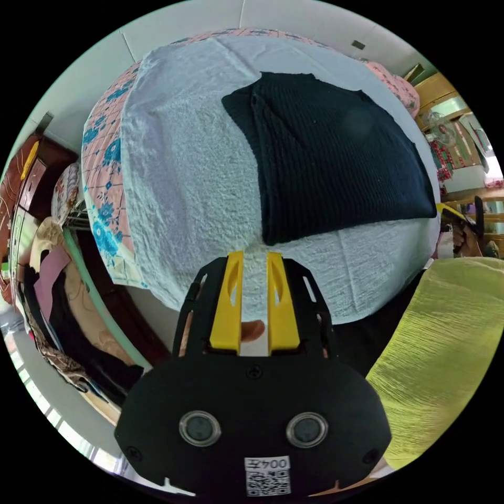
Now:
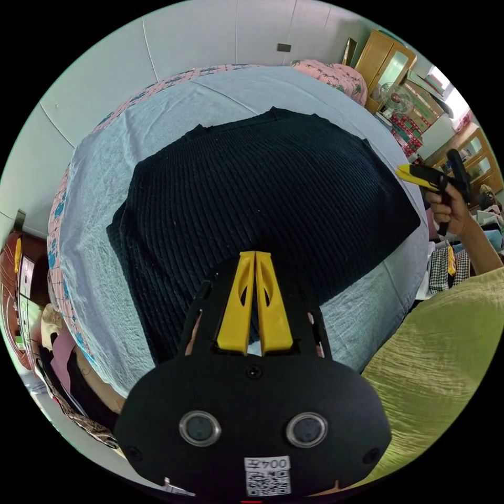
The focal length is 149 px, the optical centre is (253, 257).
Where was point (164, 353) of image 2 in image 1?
[286, 206]
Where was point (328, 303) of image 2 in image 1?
[387, 223]
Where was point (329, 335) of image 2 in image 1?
[385, 249]
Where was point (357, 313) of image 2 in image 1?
[399, 243]
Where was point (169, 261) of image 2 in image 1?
[308, 137]
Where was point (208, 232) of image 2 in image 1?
[337, 136]
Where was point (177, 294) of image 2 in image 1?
[313, 161]
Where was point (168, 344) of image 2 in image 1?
[294, 197]
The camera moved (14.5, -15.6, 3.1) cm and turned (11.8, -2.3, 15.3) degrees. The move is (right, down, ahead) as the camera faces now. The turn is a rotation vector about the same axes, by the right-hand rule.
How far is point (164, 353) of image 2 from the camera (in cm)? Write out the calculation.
Same point in image 1: (286, 206)
Lens distortion: too large to triangulate
Estimated depth ~ 14.4 cm
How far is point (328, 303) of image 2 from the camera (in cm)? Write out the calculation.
Same point in image 1: (387, 223)
Lens distortion: too large to triangulate
Estimated depth ~ 19.3 cm
